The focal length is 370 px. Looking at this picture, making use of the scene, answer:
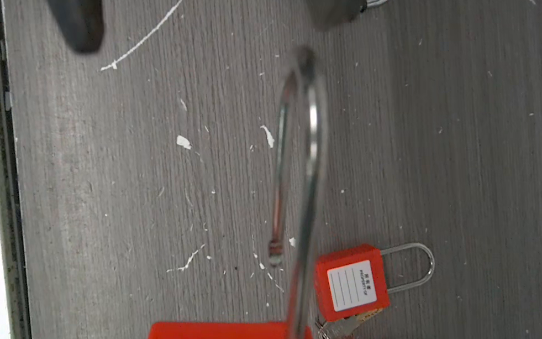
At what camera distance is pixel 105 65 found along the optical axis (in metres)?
0.250

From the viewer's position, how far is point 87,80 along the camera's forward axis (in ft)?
0.813

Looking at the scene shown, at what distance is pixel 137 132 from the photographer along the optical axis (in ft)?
0.830

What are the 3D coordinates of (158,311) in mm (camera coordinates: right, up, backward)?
(-81, -95, -256)

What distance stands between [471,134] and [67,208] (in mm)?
297

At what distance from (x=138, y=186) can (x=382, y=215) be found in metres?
0.178

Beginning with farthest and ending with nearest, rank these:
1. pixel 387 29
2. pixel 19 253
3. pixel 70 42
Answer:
pixel 387 29 > pixel 19 253 > pixel 70 42

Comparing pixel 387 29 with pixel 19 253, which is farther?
pixel 387 29

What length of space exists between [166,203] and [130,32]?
4.50 inches

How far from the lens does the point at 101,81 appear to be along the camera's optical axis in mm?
249

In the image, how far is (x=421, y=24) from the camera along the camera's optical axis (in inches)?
11.26

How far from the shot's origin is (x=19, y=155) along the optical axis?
241 millimetres

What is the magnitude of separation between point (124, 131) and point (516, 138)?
11.33 inches

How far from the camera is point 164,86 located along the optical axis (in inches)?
10.08

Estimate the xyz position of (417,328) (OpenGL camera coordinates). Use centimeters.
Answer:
(10.7, -11.2, -28.8)

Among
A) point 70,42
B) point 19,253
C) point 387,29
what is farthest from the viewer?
point 387,29

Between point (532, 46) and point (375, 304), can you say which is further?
point (532, 46)

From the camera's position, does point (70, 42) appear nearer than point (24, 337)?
Yes

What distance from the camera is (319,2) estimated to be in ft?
0.261

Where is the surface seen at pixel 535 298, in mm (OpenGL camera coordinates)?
(198, -92, -302)

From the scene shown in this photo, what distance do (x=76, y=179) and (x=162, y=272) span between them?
0.086 metres

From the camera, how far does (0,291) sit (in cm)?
23.9
